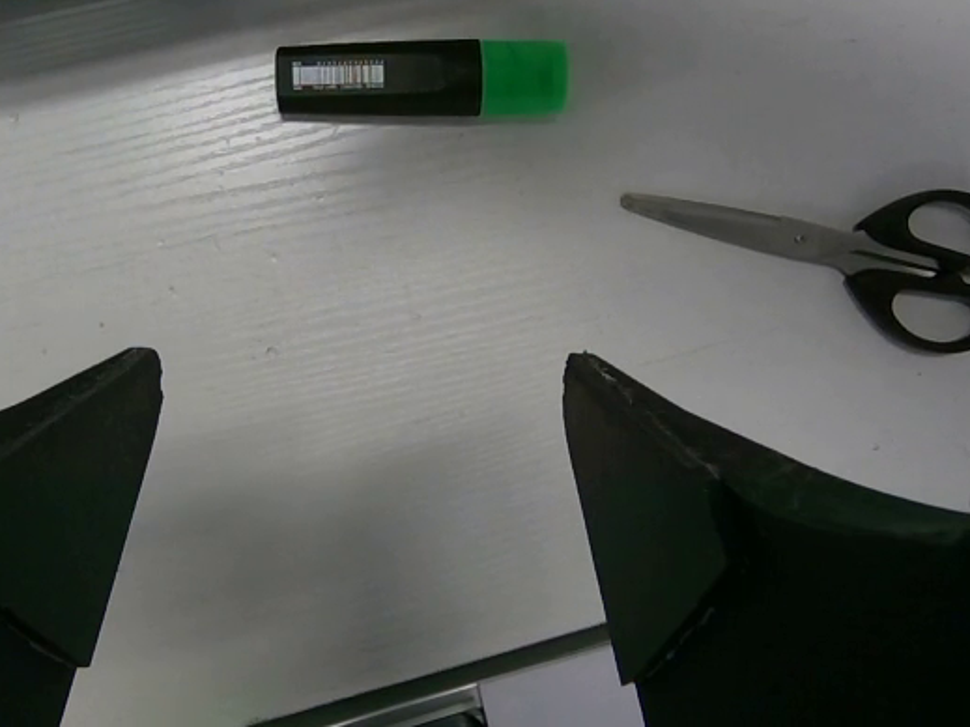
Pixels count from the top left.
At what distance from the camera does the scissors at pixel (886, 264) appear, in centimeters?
28.5
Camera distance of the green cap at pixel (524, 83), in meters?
0.261
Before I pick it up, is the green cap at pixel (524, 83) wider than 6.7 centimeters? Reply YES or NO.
NO
